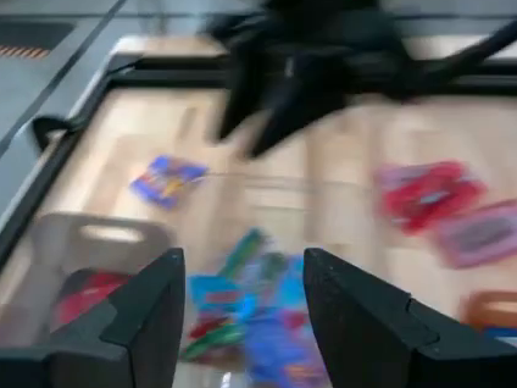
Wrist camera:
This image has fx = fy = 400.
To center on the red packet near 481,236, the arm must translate right.
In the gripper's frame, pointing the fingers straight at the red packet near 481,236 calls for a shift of 10.4 in right and 4.7 in down.
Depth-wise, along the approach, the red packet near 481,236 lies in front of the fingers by 10.4 in.
